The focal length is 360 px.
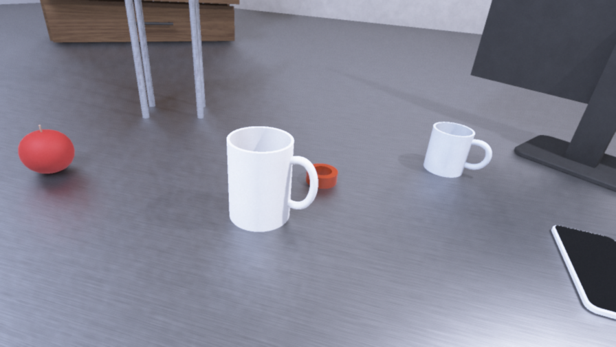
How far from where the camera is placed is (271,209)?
0.449 metres

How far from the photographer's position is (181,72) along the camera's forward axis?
3.706 ft

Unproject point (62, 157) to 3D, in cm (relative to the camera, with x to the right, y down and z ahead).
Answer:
(-36.3, -2.4, 52.9)

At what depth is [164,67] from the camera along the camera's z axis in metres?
1.175

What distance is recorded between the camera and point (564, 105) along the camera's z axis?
3.694ft

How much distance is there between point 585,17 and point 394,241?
589mm

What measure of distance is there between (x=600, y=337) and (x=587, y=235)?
0.614 feet

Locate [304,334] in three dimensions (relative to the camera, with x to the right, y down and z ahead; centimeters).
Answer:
(-0.4, 15.0, 33.2)

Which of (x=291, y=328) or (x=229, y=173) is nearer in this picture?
(x=291, y=328)

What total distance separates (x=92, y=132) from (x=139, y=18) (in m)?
0.260

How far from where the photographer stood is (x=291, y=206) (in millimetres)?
469

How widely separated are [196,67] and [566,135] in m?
0.887

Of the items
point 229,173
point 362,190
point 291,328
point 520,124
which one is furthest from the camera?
point 520,124

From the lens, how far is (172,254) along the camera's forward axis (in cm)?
41.2

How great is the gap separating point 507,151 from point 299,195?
495 millimetres

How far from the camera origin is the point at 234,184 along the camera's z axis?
0.438 metres

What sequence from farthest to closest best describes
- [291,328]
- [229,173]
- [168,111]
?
1. [168,111]
2. [229,173]
3. [291,328]

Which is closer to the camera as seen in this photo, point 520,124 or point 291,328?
point 291,328

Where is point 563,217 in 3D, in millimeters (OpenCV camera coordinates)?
(391, 67, 546)

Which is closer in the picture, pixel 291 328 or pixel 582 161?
pixel 291 328

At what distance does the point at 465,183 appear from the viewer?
0.618m

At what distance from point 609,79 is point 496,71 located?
21.3cm

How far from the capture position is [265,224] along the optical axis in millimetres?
456
